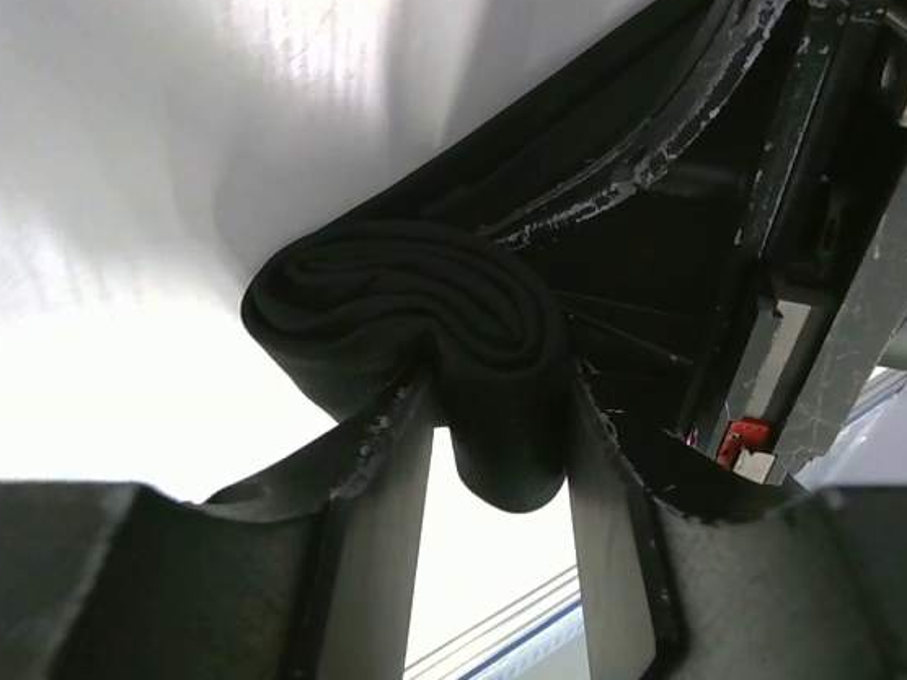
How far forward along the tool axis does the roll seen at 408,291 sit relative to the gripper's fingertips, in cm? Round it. about 1 centimetre
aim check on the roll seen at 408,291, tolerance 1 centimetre no
